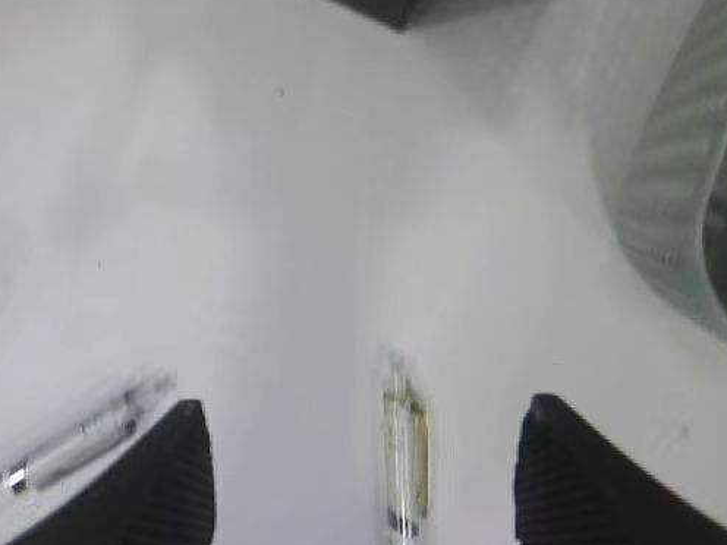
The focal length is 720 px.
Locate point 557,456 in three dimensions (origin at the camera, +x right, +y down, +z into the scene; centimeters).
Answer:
(2.6, 2.5, 9.8)

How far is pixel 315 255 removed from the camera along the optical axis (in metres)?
0.261

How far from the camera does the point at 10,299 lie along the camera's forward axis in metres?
0.260

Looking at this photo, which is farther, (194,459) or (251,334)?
(251,334)

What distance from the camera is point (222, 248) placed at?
0.260m

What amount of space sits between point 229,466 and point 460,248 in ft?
0.384

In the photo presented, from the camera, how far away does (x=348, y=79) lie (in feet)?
0.839

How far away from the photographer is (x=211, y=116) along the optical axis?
25.6 cm

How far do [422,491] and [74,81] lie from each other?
19.2 centimetres

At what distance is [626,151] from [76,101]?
0.196 m

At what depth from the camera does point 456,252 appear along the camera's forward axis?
10.29 inches

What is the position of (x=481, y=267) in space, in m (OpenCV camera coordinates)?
(0.043, -0.002, 0.262)

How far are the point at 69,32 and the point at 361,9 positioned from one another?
102mm

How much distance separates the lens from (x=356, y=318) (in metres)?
0.263

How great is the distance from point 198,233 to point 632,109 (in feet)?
0.530

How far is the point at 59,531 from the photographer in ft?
0.263

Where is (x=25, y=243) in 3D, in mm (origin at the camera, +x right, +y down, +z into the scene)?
(-120, -10, 259)

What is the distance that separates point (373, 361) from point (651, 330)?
0.103 metres

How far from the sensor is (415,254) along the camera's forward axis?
0.261m
